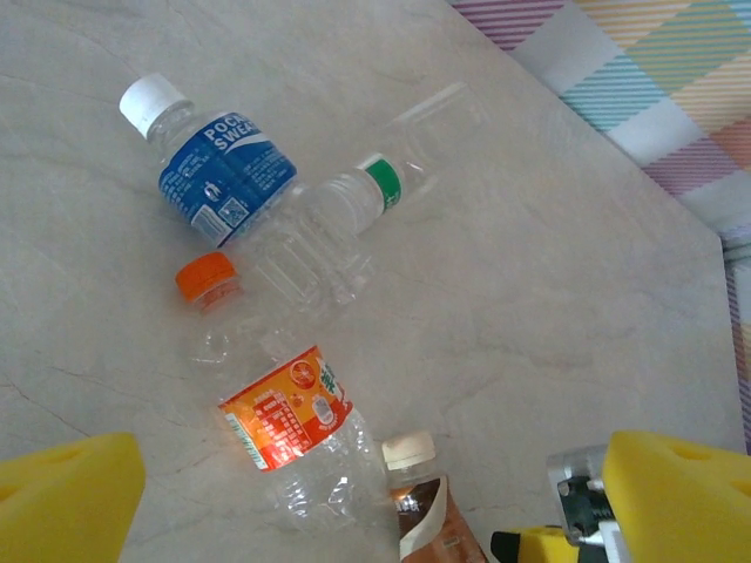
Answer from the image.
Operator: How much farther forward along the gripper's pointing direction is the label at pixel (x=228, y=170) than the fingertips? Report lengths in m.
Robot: 0.162
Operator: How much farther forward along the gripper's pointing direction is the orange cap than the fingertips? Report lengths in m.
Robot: 0.152
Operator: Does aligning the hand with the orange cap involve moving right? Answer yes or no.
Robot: No
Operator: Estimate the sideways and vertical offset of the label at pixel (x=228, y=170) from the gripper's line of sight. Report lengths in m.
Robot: left: 0.070; up: 0.022
